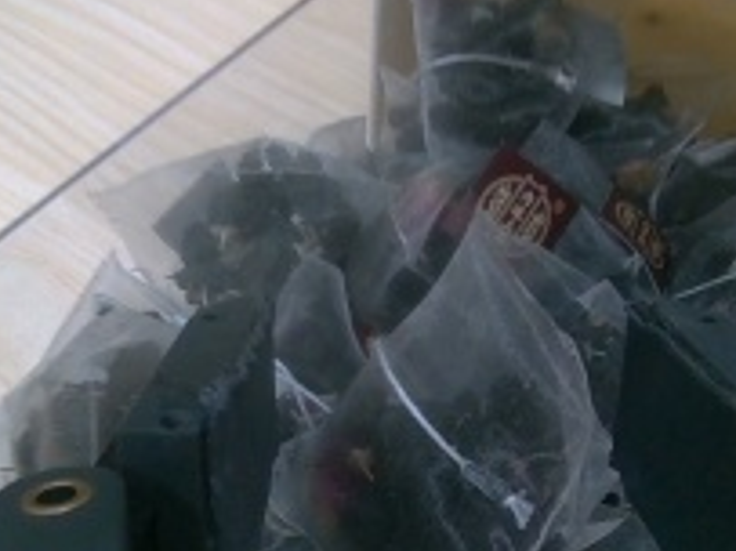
Q1. What's the 3D distance the spot at pixel (19, 516) to the spot at pixel (154, 422) (centimeters)?
A1. 1.3

Q2. Compute the norm of the vector from the spot at pixel (125, 349) to the spot at pixel (465, 81). I need it in centimeters.
A2. 8.9

Q3. Length of the straight line joining the spot at pixel (212, 520) and the spot at pixel (668, 433) (centimeters)?
A3. 4.9

Q4. What's the camera's distance to the spot at pixel (465, 81) (centimeters)?
A4. 15.6

Q5. Looking at this photo, would you say the spot at pixel (668, 433) is nearer to the camera than the spot at pixel (19, 516)? (Y/N)
A5. N.

Q6. Which is further into the scene, the spot at pixel (125, 349) or the spot at pixel (154, 422)?
A6. spot at pixel (125, 349)

